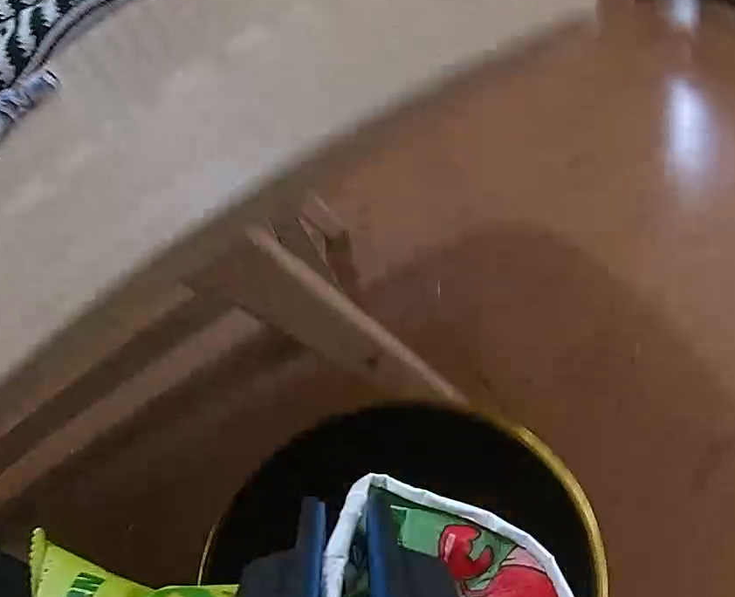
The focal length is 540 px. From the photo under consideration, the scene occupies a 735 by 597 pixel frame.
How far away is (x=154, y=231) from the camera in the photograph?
19.3cm

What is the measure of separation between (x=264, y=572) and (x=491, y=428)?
0.24 m

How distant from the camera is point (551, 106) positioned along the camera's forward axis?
0.86 metres

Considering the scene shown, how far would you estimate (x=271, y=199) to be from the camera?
0.631 ft

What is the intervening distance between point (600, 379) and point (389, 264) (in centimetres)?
32.5

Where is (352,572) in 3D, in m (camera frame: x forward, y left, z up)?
(0.100, 0.003, -0.056)

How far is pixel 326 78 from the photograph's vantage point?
22.0 centimetres

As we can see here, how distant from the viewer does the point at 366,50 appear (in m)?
0.23

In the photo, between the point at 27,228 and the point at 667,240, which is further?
the point at 667,240

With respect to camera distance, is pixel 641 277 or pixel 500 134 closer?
pixel 641 277

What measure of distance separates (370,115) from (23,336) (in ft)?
0.54

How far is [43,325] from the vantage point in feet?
0.61

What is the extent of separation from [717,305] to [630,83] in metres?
0.50

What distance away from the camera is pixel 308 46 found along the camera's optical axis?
0.817ft

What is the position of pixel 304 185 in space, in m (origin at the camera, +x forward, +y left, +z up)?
(0.196, 0.023, 0.042)

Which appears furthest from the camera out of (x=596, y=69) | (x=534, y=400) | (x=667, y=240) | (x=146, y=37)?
(x=596, y=69)

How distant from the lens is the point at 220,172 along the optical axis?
0.20 m

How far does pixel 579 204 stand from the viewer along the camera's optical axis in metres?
0.71

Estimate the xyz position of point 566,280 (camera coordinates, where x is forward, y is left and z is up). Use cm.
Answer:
(64.9, -25.1, 2.8)

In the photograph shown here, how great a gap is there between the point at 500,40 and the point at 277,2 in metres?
0.18

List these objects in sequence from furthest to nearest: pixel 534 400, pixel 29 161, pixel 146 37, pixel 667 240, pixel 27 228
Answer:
pixel 667 240 > pixel 534 400 > pixel 146 37 > pixel 29 161 > pixel 27 228

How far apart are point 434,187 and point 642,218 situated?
31.6 centimetres
